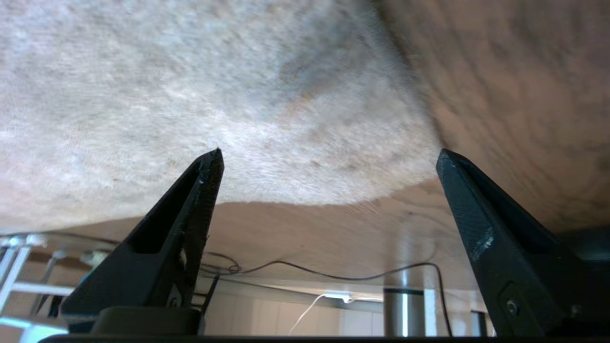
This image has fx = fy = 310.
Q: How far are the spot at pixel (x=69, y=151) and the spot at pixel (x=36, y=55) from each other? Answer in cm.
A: 15.4 centimetres
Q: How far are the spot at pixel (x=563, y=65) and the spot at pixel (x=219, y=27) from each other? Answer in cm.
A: 17.8 centimetres
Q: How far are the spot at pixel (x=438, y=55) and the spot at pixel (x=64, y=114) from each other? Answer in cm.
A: 26.2 centimetres
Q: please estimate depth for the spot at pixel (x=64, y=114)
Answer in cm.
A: 22.9 centimetres
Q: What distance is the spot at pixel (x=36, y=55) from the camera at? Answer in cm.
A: 17.2 centimetres
